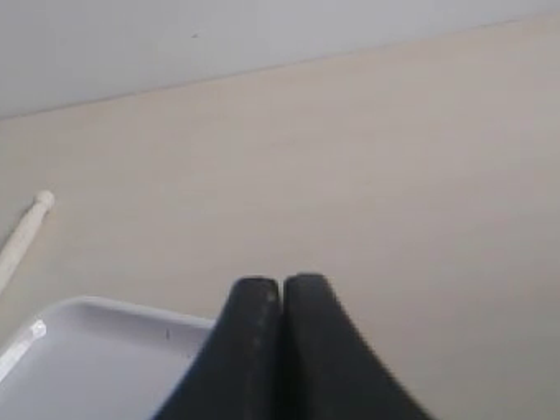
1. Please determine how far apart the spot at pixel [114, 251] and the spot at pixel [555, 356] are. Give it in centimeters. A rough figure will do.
27 cm
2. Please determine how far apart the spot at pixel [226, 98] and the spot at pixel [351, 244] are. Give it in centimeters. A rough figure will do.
24 cm
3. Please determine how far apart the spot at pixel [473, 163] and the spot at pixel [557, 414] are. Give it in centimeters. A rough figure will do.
19 cm
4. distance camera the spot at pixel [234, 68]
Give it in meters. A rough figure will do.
0.69 m
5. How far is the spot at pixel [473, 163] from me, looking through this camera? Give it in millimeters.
508 mm
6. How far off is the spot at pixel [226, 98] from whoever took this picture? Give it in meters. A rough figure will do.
0.66 m
